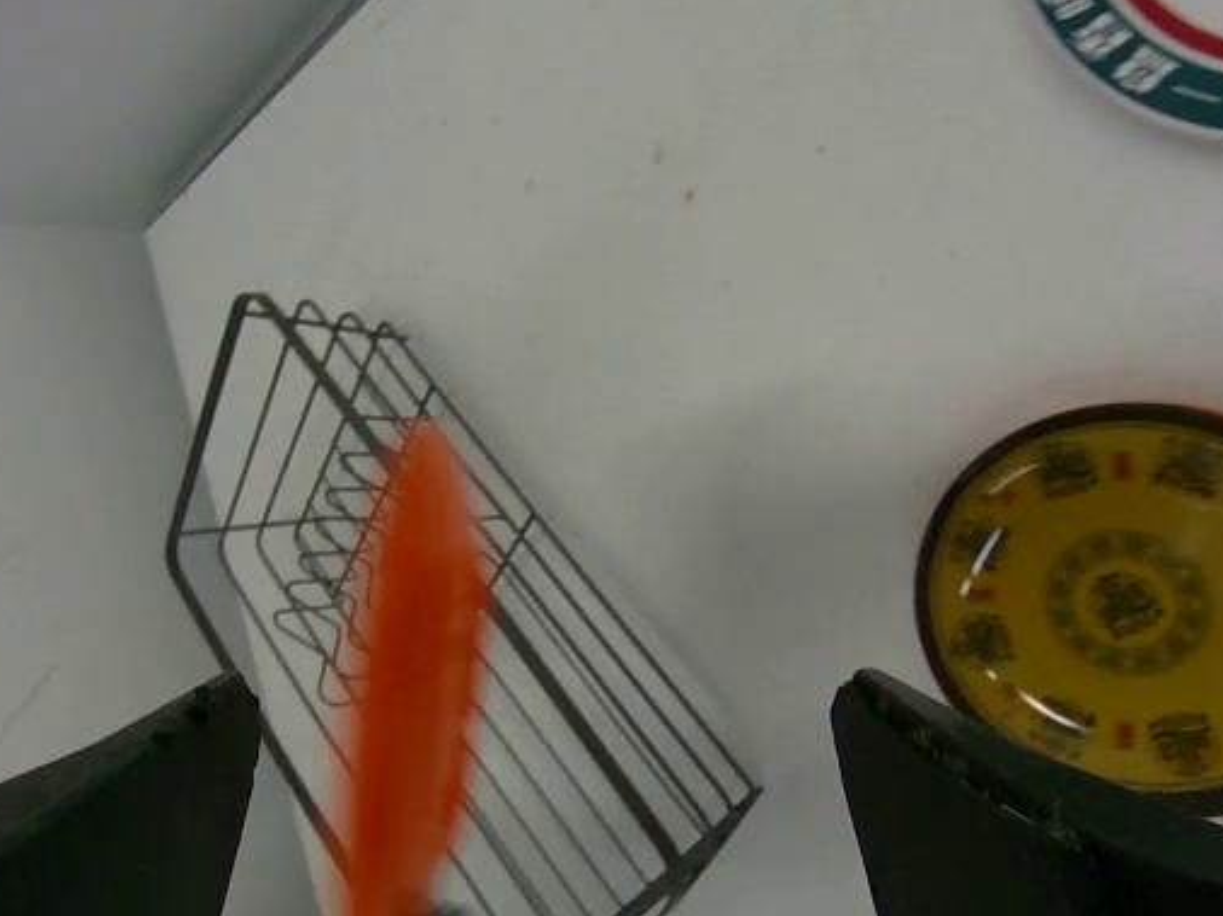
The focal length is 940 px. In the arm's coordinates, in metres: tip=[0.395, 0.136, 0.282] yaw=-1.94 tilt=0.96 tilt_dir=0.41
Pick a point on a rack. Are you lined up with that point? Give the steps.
Rack: at (605, 791)
Where the gripper would land if lowered vertically: (1082, 490)
Offset right in the picture ≈ -0.236 m
Offset up in the picture ≈ -0.204 m
Picture right, in the arm's axes = (cos(yaw), sin(yaw)) = (cos(-1.94), sin(-1.94)) = (-0.361, -0.933)
Picture up, in the arm's axes = (-sin(yaw), cos(yaw)) = (0.933, -0.361)
Move = offset right * picture right + offset up * picture up = -0.236 * (-0.361, -0.933) + (-0.204) * (0.933, -0.361) = (-0.105, 0.294) m
Target = tip + move = (0.395, 0.136) + (-0.105, 0.294) = (0.290, 0.430) m
Distance to move = sqrt((-0.105)^2 + 0.294^2) = 0.312 m
Lined up (within 0.02 m)? 0.312 >= 0.02, so no
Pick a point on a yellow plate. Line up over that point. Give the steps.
Yellow plate: at (1115, 586)
Where the gripper would land if lowered vertically: (1082, 490)
Offset right in the picture ≈ 0.013 m
Offset up in the picture ≈ -0.035 m
Picture right, in the arm's axes = (cos(yaw), sin(yaw)) = (cos(-1.94), sin(-1.94)) = (-0.361, -0.933)
Picture up, in the arm's axes = (-sin(yaw), cos(yaw)) = (0.933, -0.361)
Move = offset right * picture right + offset up * picture up = 0.013 * (-0.361, -0.933) + (-0.035) * (0.933, -0.361) = (-0.037, 0.001) m
Target = tip + move = (0.395, 0.136) + (-0.037, 0.001) = (0.358, 0.137) m
Distance to move = sqrt((-0.037)^2 + 0.001^2) = 0.037 m
Lined up to begin with (within 0.02 m)? 0.037 >= 0.02, so no
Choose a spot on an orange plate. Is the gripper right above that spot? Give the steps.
Orange plate: at (424, 617)
Where the gripper would land if lowered vertically: (1082, 490)
Offset right in the picture ≈ -0.071 m
Offset up in the picture ≈ -0.009 m
Picture right, in the arm's axes = (cos(yaw), sin(yaw)) = (cos(-1.94), sin(-1.94)) = (-0.361, -0.933)
Picture up, in the arm's axes = (-sin(yaw), cos(yaw)) = (0.933, -0.361)
Move = offset right * picture right + offset up * picture up = -0.071 * (-0.361, -0.933) + (-0.009) * (0.933, -0.361) = (0.017, 0.069) m
Target = tip + move = (0.395, 0.136) + (0.017, 0.069) = (0.412, 0.205) m
Distance to move = sqrt(0.017^2 + 0.069^2) = 0.071 m
Lined up (within 0.02 m)? 0.071 >= 0.02, so no
